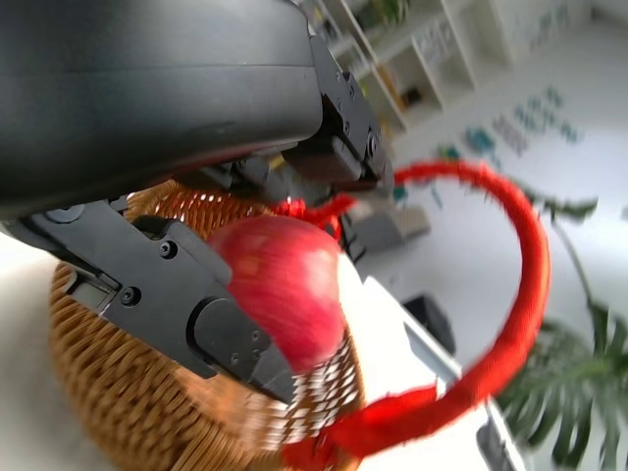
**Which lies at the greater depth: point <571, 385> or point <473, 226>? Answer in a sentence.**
That would be point <473, 226>.

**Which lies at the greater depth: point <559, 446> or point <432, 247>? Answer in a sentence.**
That would be point <432, 247>.

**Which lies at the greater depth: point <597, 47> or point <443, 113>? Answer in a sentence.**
That would be point <443, 113>.

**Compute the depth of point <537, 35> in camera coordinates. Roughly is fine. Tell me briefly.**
About 3.4 m from the camera.

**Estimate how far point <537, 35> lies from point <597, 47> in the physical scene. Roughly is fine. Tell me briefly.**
0.5 m or so.

